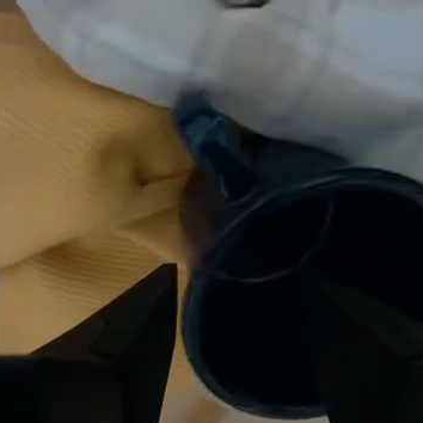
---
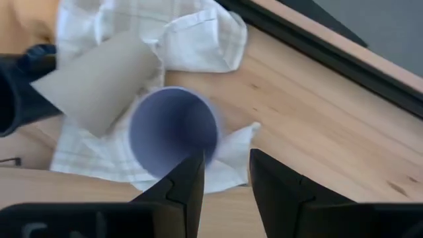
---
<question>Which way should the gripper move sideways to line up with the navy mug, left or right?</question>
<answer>left</answer>
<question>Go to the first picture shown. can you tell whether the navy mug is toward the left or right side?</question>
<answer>right</answer>
